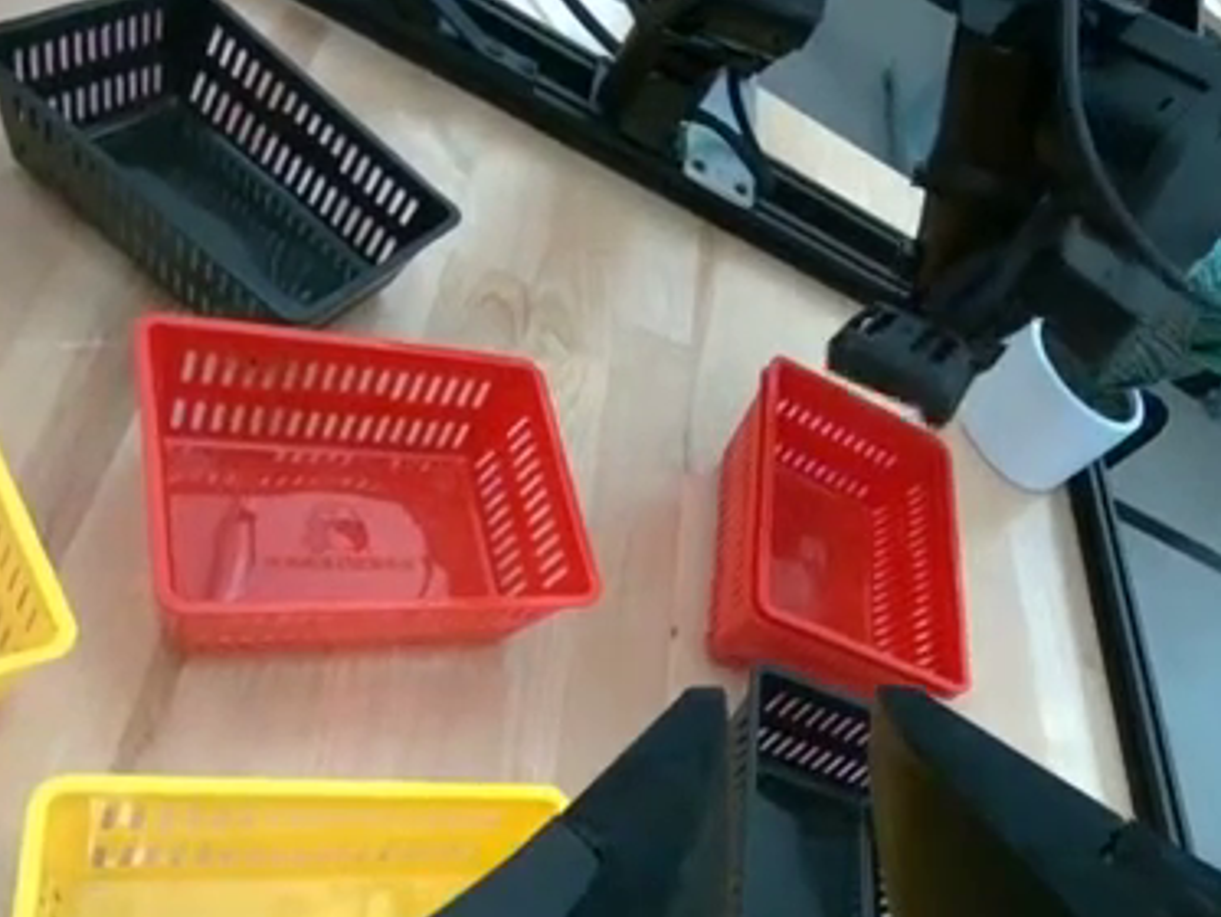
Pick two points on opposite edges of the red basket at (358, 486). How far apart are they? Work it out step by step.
Real size ~ 11.3 cm
Opposite edges: (362, 339), (375, 643)
Apparent size = sqrt((375 - 362)**2 + (643 - 339)**2) = 304 px
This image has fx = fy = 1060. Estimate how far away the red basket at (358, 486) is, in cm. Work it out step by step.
Depth = focal length * real size / apparent size = 1060 * 11.3 / 304 = 39.4 cm
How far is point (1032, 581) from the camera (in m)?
0.641
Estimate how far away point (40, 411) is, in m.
0.371
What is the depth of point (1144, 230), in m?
0.369
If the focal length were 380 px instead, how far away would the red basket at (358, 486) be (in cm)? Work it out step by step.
Depth = focal length * real size / apparent size = 380 * 11.3 / 304 = 14.1 cm
